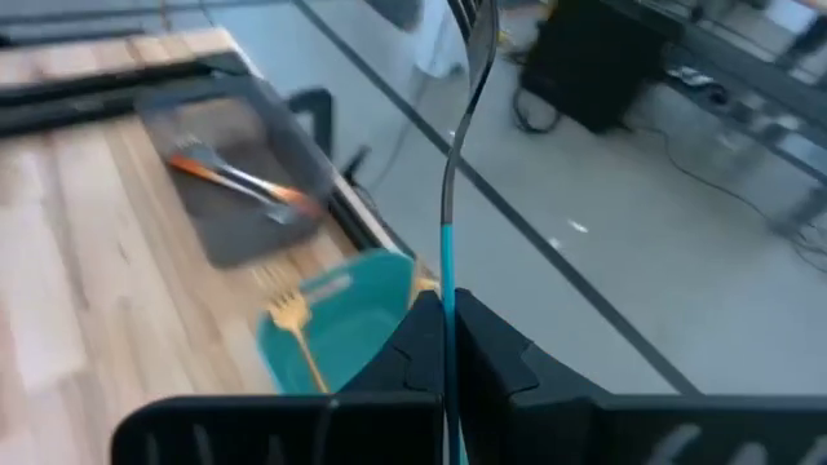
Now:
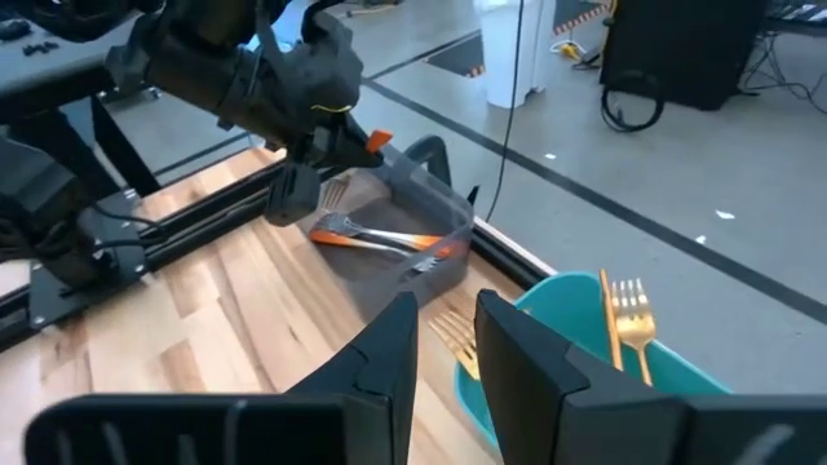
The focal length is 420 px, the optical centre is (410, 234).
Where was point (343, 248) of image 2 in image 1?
[200, 180]
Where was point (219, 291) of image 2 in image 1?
[44, 191]
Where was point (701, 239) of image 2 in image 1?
[553, 242]
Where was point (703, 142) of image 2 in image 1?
[583, 160]
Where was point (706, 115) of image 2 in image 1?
[592, 137]
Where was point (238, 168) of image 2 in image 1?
[103, 57]
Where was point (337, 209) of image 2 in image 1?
[205, 139]
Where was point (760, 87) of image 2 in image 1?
[637, 125]
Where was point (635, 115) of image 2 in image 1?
[537, 118]
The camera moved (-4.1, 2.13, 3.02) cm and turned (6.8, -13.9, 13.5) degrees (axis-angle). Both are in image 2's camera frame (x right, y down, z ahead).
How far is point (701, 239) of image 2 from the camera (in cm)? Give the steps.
In image 1: (553, 242)
Lens distortion: small
Without the rotation = (553, 242) rotated by (-6.8, 13.9, -13.5) degrees = (684, 245)
Disparity in x = 684 − 701 = -17 px
Pixels from centre = 684 − 410 = 274 px
Depth = (focal length × move right − pixels from centre × move ahead) ÷ disparity = (420 × (-4.1) − 274 × 3.02) ÷ (-17) = (-1722 − 827.48) ÷ (-17) = -2549.48 ÷ (-17) = 150.0 cm
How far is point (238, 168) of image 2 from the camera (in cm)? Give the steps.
In image 1: (103, 57)
Lens distortion: small
Without the rotation = (103, 57) rotated by (-6.8, 13.9, -13.5) degrees = (223, 184)
Disparity in y = 184 − 168 = 16 px
Pixels from centre = 184 − 234 = -50 px
Depth = (focal length × move down − pixels from centre × move ahead) ÷ disparity = (420 × 2.13 − (-50) × 3.02) ÷ 16 = (894.6 − (-151)) ÷ 16 = 1045.6 ÷ 16 = 65.3 cm
